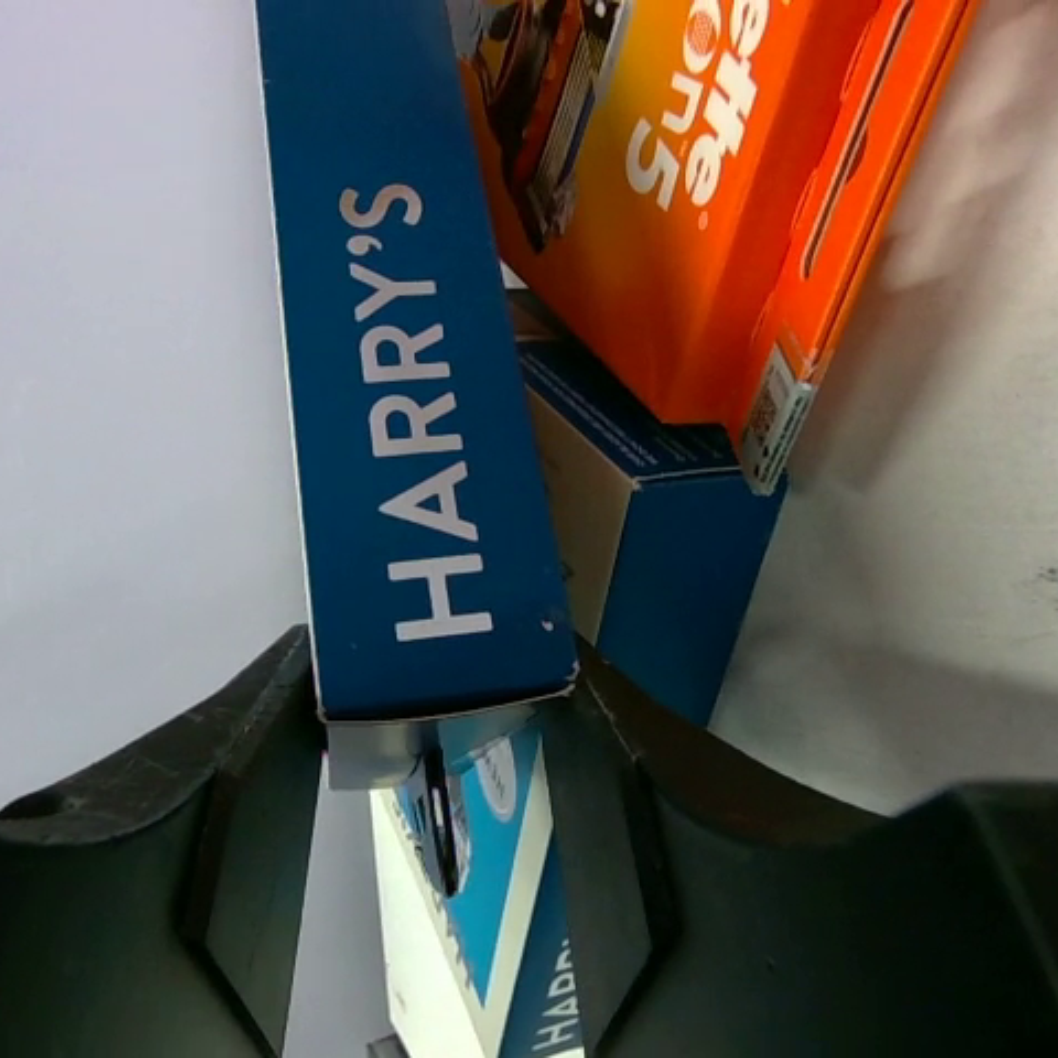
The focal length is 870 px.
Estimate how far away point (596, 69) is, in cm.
16.3
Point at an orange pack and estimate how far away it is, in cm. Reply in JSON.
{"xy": [655, 133], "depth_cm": 14.8}
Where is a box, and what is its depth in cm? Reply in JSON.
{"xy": [439, 627], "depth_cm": 11.3}
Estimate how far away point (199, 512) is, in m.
0.498
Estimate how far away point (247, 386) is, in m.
0.507
